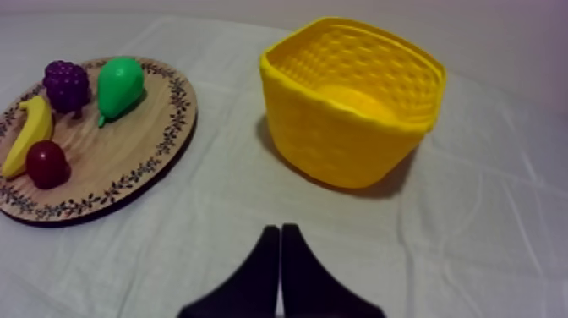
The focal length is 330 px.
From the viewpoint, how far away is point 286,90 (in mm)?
281

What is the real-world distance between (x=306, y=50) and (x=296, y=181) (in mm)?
173

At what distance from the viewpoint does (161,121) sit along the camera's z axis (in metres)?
0.364

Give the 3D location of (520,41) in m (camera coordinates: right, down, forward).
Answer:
(0.475, -0.251, 0.536)

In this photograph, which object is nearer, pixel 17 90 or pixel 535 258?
pixel 535 258

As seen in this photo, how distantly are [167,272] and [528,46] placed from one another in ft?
2.461

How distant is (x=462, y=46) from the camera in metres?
0.576

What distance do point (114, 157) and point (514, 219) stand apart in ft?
1.608

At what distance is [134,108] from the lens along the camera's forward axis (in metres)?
0.381

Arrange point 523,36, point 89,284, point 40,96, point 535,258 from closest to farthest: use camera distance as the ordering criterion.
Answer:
point 89,284
point 535,258
point 40,96
point 523,36

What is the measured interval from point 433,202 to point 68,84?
0.473 meters

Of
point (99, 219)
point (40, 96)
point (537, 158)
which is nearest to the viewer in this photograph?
point (99, 219)

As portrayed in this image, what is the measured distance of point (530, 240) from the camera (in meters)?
0.331

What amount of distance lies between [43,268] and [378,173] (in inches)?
13.29

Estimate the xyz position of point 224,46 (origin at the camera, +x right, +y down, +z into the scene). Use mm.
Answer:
(-117, -192, 525)

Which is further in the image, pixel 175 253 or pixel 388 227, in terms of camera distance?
pixel 388 227

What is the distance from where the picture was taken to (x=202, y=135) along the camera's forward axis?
373 millimetres

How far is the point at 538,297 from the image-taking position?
27.4 cm

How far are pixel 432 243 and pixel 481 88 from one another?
43.2 cm

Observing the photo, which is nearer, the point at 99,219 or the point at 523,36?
the point at 99,219

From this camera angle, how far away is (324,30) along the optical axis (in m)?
0.415

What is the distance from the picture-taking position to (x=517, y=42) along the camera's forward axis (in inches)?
21.25

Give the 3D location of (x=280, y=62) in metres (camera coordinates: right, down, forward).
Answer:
(-0.015, -0.109, 0.354)
